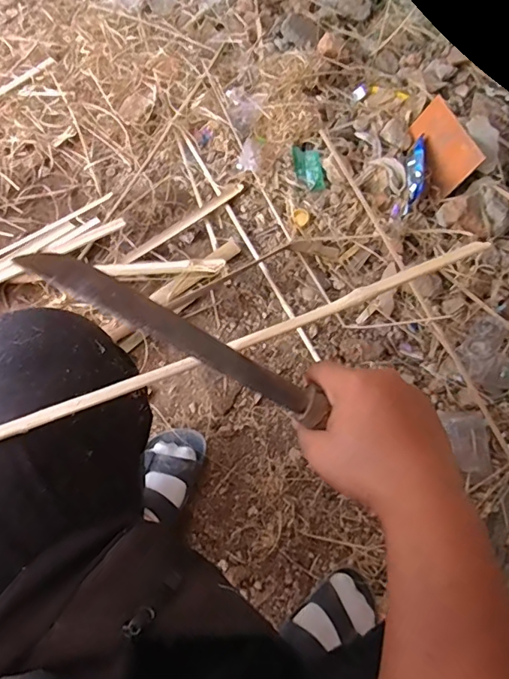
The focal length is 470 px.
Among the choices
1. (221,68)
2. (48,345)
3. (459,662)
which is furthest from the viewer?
(221,68)

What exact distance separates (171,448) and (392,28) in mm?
1231

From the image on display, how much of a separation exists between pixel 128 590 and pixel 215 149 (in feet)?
3.175

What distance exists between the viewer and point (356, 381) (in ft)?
1.051

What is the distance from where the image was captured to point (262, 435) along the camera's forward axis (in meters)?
0.802

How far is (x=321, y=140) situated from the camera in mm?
1015

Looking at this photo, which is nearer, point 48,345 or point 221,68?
point 48,345

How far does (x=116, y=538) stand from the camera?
0.346 meters

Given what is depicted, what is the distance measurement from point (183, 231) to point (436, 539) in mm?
841

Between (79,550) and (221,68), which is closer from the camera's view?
(79,550)

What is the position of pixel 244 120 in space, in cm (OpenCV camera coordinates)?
(-2.3, -49.8, 106.1)

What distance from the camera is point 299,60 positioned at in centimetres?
110.4

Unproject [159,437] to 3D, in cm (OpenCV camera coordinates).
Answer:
(-15.6, 16.1, 76.7)

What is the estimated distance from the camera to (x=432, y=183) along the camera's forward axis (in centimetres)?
97.7

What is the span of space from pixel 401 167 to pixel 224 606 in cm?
91.3

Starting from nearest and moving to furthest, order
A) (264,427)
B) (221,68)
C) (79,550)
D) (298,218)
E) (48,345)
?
(79,550) → (48,345) → (264,427) → (298,218) → (221,68)

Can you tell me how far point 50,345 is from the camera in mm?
382

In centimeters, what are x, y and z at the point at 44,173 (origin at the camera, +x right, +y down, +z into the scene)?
(-47.1, -37.3, 104.7)

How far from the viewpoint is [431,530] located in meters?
0.261

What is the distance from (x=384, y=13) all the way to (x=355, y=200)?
26.44 inches

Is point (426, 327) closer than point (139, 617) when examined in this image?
No

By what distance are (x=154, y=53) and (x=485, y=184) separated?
83.3 centimetres

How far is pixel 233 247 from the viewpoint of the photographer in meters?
0.969
